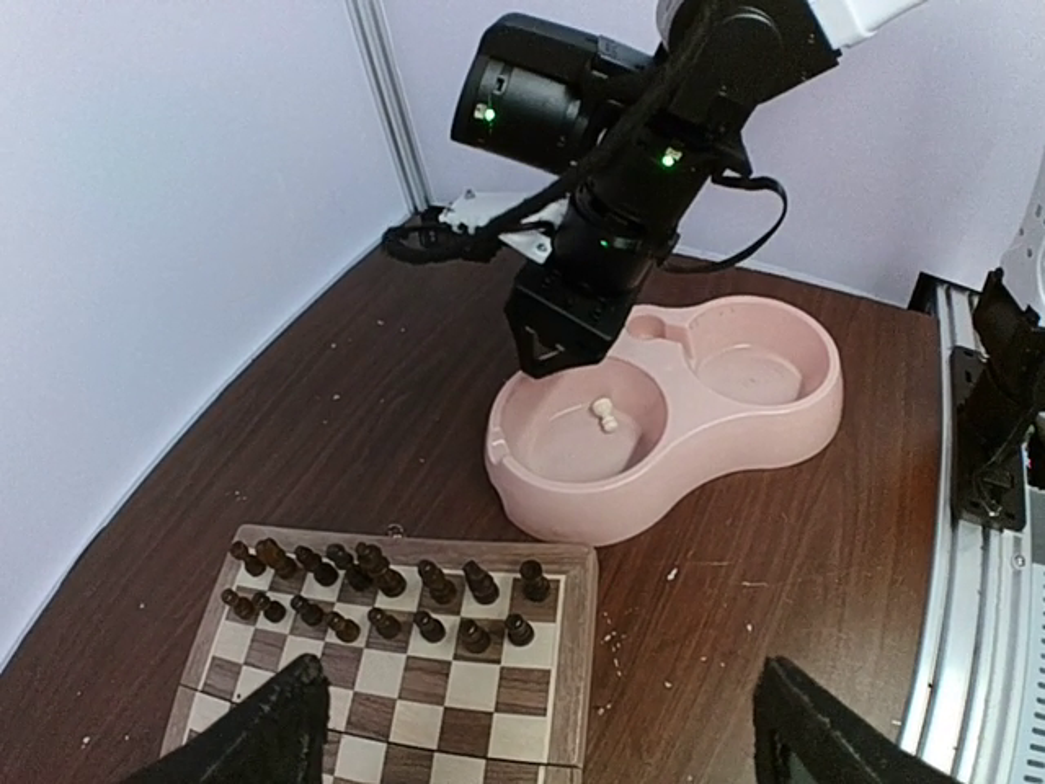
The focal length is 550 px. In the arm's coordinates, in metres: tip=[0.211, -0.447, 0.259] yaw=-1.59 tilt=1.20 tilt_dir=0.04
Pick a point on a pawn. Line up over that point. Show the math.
Pawn: pixel (430, 628)
Going straight down, the gripper lands: below the picture
Error right in the picture ~ -0.098 m
Error up in the picture ~ 0.094 m
Picture right, in the arm's axes = (cos(yaw), sin(yaw)) = (cos(-1.59), sin(-1.59)) = (-0.019, -1.000)
Picture up, in the arm's axes = (-sin(yaw), cos(yaw)) = (1.000, -0.019)
Move = error right * picture right + error up * picture up = -0.098 * (-0.019, -1.000) + 0.094 * (1.000, -0.019) = (0.096, 0.096) m
New position = tip + move = (0.211, -0.447) + (0.096, 0.096) = (0.307, -0.351) m
Length of the move = sqrt(0.096**2 + 0.096**2) = 0.136 m
Lined up before the move (within 0.02 m)? 0.136 >= 0.02, so no
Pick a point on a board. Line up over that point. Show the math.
Board: pixel (426, 711)
Going straight down, the gripper lands: below the picture
Error right in the picture ~ -0.102 m
Error up in the picture ~ 0.046 m
Picture right, in the arm's axes = (cos(yaw), sin(yaw)) = (cos(-1.59), sin(-1.59)) = (-0.019, -1.000)
Picture up, in the arm's axes = (-sin(yaw), cos(yaw)) = (1.000, -0.019)
Move = error right * picture right + error up * picture up = -0.102 * (-0.019, -1.000) + 0.046 * (1.000, -0.019) = (0.048, 0.101) m
New position = tip + move = (0.211, -0.447) + (0.048, 0.101) = (0.259, -0.346) m
Length of the move = sqrt(0.048**2 + 0.101**2) = 0.112 m
Lined up before the move (within 0.02 m)? 0.112 >= 0.02, so no
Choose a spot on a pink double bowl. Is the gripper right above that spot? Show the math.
Pink double bowl: pixel (673, 379)
Going straight down, the gripper lands: below the picture
Error right in the picture ~ 0.070 m
Error up in the picture ~ 0.270 m
Picture right, in the arm's axes = (cos(yaw), sin(yaw)) = (cos(-1.59), sin(-1.59)) = (-0.019, -1.000)
Picture up, in the arm's axes = (-sin(yaw), cos(yaw)) = (1.000, -0.019)
Move = error right * picture right + error up * picture up = 0.070 * (-0.019, -1.000) + 0.270 * (1.000, -0.019) = (0.269, -0.075) m
New position = tip + move = (0.211, -0.447) + (0.269, -0.075) = (0.480, -0.522) m
Length of the move = sqrt(0.269**2 + (-0.075)**2) = 0.279 m
Lined up (within 0.02 m)? 0.279 >= 0.02, so no
